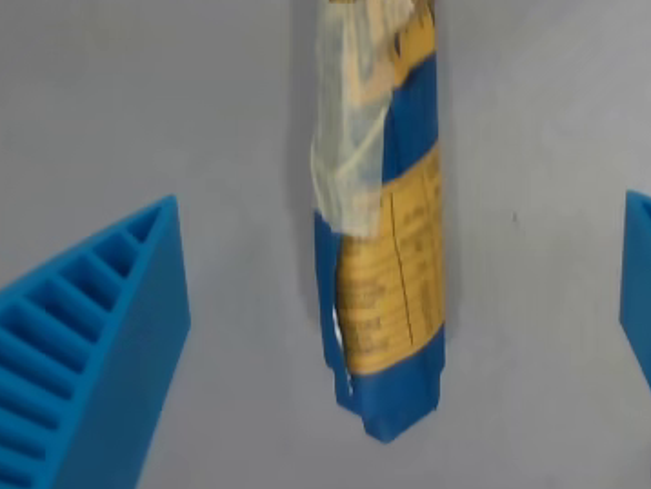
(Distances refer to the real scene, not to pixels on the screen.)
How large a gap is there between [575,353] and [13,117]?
16.9 cm

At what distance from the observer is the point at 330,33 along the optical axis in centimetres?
24.9

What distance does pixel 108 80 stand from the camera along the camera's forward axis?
0.29 m

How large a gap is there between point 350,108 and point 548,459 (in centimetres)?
14.0

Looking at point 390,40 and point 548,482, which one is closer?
point 390,40

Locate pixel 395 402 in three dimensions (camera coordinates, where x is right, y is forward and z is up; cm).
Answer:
(1.8, 28.6, -4.1)

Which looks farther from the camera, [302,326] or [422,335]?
[302,326]

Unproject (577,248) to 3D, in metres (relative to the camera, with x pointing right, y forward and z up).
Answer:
(0.070, 0.303, -0.001)

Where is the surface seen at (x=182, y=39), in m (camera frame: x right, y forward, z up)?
(-0.037, 0.285, 0.053)

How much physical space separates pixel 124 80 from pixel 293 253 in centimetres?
6.5

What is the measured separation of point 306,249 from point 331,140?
0.06m

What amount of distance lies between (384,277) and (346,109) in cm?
4.5

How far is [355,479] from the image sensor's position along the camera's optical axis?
0.34 meters

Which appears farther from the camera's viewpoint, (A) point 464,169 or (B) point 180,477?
(B) point 180,477

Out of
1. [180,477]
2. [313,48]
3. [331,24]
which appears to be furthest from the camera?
[180,477]

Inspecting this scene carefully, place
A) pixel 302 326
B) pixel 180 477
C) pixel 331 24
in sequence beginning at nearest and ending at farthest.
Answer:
pixel 331 24 → pixel 302 326 → pixel 180 477

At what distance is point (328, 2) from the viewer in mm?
248

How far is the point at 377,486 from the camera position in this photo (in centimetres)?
33.8

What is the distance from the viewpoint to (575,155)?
0.29 metres

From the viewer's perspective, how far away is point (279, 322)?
0.32 metres

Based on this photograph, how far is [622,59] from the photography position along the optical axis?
0.921 feet

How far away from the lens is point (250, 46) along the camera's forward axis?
0.935 feet

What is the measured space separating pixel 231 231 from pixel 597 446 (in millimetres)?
127
